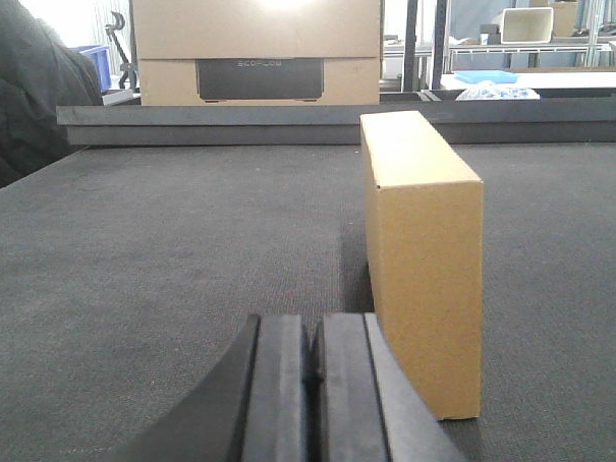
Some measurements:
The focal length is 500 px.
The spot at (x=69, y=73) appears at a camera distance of 1.083 metres.
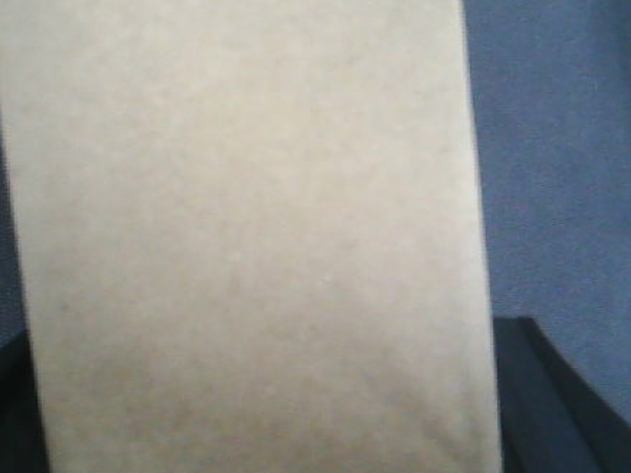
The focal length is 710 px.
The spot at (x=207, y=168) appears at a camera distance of 0.073 metres.
